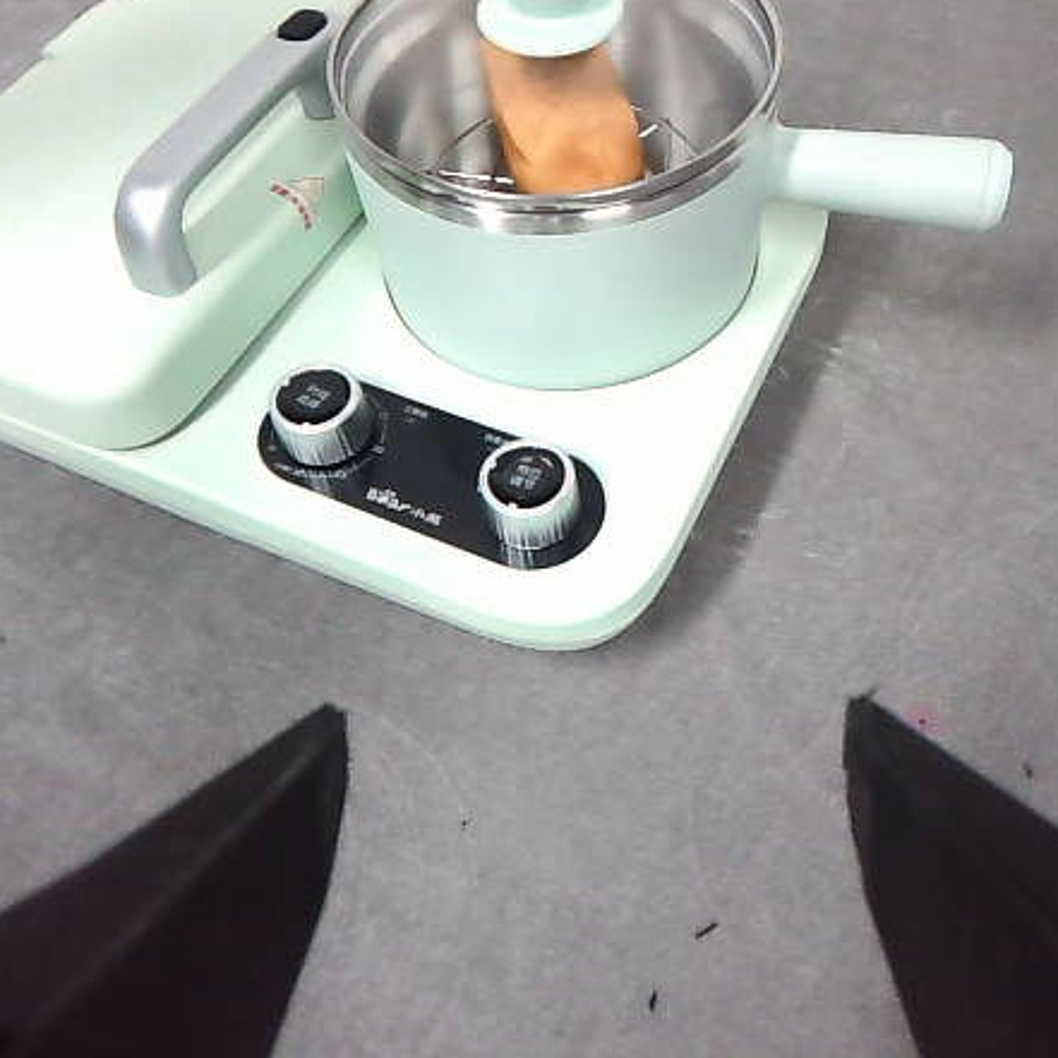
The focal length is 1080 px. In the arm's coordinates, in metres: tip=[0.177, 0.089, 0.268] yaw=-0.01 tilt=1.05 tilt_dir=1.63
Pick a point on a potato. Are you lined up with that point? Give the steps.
Potato: at (567, 135)
Where the gripper would land if it went straight down: below the picture
Offset right in the picture: about -0.022 m
Offset up in the picture: about 0.277 m
Picture right, in the arm's axes = (cos(yaw), sin(yaw)) = (cos(-0.01), sin(-0.01)) = (1.000, -0.010)
Picture up, in the arm's axes = (-sin(yaw), cos(yaw)) = (0.010, 1.000)
Move = offset right * picture right + offset up * picture up = -0.022 * (1.000, -0.010) + 0.277 * (0.010, 1.000) = (-0.019, 0.277) m
New position = tip + move = (0.177, 0.089) + (-0.019, 0.277) = (0.158, 0.366) m
Length of the move = sqrt((-0.019)^2 + 0.277^2) = 0.278 m
Lined up (within 0.02 m)? 0.278 >= 0.02, so no
